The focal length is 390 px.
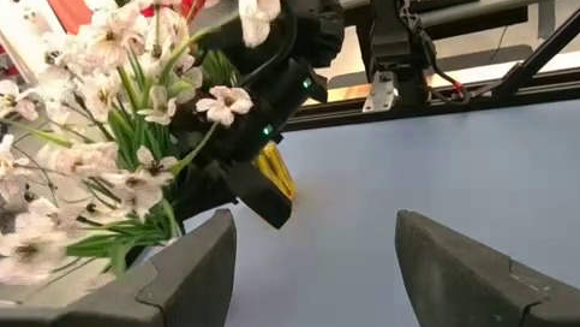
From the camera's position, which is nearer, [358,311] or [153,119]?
[153,119]

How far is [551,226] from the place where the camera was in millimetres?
395

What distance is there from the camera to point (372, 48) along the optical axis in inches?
24.40

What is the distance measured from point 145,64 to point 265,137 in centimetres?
12.7

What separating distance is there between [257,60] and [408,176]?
29.1 centimetres

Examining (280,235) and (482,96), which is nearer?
(280,235)

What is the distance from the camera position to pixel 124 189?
0.26 m

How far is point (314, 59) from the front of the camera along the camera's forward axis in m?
0.39

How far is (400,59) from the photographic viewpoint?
2.030ft

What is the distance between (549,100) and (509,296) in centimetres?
63.4

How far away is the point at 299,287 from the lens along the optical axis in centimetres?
42.7

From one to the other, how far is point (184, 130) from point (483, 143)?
0.42 m

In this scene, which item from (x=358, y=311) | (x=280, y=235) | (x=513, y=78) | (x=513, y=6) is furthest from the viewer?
(x=513, y=6)

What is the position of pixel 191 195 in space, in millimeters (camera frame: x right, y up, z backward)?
(-89, -29, -350)

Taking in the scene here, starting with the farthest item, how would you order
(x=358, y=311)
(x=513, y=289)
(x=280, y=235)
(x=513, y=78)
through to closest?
(x=513, y=78) > (x=280, y=235) > (x=358, y=311) > (x=513, y=289)

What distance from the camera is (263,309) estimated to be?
16.37 inches

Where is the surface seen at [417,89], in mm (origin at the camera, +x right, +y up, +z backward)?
(214, 124, -656)

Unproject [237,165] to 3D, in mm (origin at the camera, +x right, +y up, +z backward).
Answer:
(-44, -1, -320)

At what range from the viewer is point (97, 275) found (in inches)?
21.51

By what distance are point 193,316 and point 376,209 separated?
1.457 ft

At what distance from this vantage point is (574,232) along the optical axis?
15.04 inches

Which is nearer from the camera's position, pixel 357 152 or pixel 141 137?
pixel 141 137

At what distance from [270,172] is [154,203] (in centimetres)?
27.4
